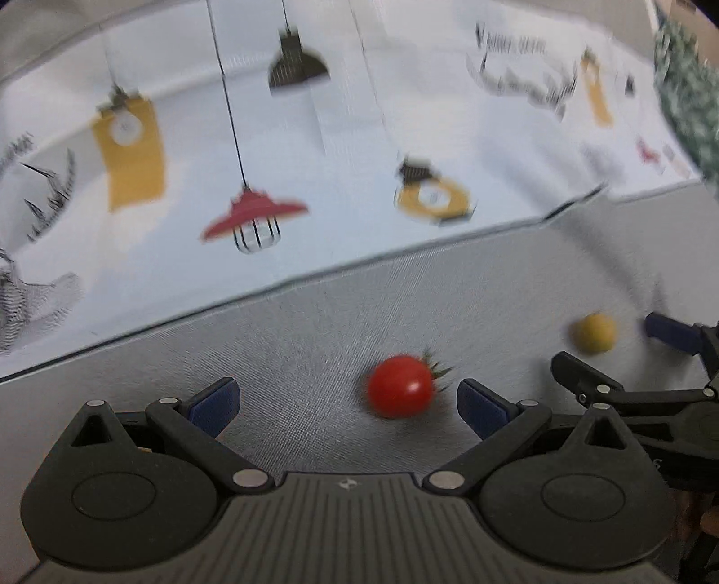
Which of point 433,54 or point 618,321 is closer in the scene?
point 618,321

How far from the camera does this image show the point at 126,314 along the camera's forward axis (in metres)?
0.188

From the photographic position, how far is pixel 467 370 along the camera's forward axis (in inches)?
6.72

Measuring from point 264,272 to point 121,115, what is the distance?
21.1 cm

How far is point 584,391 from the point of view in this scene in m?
0.119

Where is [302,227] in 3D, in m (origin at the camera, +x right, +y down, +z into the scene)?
(-0.034, -0.051, 0.228)

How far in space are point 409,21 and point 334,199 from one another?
233 millimetres

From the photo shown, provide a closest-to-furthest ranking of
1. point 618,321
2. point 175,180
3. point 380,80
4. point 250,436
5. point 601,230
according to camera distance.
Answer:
point 250,436, point 618,321, point 601,230, point 175,180, point 380,80

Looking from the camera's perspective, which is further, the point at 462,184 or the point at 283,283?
the point at 462,184

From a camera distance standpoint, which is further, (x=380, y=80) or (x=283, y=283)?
(x=380, y=80)

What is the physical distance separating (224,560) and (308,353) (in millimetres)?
141

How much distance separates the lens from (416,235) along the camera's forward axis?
0.225 m

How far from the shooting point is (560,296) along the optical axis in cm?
19.7

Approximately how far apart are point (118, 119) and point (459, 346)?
330 mm

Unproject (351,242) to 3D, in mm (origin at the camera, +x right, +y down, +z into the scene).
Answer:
(0, -39, 221)

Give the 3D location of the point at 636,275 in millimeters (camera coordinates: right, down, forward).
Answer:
(228, -20, 195)

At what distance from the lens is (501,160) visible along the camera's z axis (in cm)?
27.1

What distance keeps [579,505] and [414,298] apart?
159 mm

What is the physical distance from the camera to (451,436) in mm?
151

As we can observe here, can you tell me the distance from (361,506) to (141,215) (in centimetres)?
27.3

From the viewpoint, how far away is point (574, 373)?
0.443 ft

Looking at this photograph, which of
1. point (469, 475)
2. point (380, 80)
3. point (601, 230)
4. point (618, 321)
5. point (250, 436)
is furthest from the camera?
point (380, 80)

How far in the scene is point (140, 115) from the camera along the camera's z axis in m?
0.222
